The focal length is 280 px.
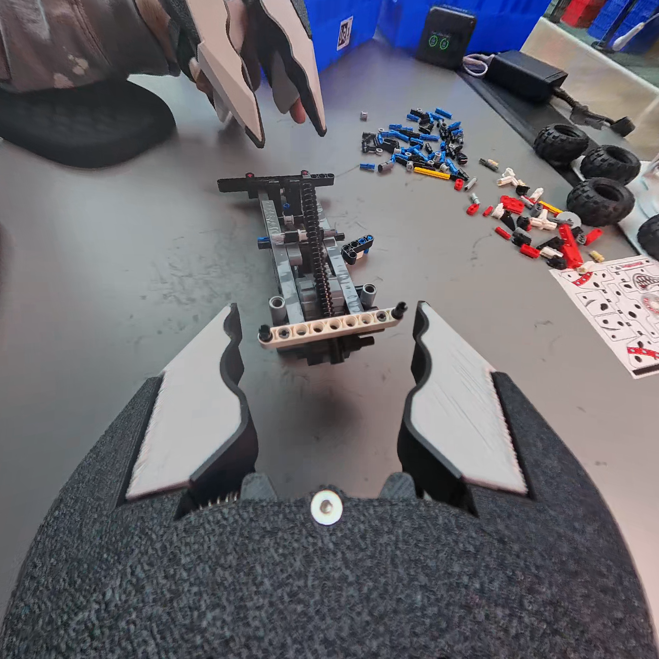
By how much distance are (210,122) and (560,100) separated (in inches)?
21.59

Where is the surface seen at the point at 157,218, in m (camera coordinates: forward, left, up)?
(0.231, 0.144, 0.093)

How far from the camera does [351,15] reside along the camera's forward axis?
389 millimetres

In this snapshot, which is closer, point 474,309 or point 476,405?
point 476,405

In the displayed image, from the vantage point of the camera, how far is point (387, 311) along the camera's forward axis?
0.453 feet

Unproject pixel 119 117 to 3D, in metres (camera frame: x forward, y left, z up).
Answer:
(0.262, 0.199, 0.201)

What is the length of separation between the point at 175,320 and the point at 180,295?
2.1cm

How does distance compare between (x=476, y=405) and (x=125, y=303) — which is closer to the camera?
(x=476, y=405)

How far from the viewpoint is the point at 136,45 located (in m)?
0.251

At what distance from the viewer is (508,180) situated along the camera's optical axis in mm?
309

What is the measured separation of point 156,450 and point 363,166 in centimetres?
31.5

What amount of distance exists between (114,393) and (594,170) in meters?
0.508

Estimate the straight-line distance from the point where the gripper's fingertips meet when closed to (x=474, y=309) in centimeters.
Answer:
13.6

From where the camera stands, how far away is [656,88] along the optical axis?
8.617 feet

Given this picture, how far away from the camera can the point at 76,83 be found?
26.3cm

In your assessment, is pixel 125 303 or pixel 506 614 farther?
pixel 125 303

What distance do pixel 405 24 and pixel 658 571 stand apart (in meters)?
0.702

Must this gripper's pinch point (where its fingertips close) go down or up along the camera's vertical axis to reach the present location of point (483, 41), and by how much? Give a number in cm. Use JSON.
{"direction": "up", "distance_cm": 50.9}

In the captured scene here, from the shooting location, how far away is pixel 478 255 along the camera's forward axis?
25.4 cm

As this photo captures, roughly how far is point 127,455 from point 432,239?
0.265 meters

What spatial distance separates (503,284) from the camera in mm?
239

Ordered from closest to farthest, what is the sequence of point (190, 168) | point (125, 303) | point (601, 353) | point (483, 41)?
point (125, 303) → point (601, 353) → point (190, 168) → point (483, 41)

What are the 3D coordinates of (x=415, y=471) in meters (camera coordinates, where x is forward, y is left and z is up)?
(0.073, -0.023, -0.037)

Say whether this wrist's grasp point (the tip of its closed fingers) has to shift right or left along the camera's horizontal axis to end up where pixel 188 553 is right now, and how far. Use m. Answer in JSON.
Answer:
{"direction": "left", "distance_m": 0.023}

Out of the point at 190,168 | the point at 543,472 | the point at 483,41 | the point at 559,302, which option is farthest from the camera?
the point at 483,41

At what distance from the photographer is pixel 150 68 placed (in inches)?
10.73

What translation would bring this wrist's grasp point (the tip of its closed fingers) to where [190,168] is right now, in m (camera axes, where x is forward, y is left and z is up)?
(0.115, 0.134, 0.142)
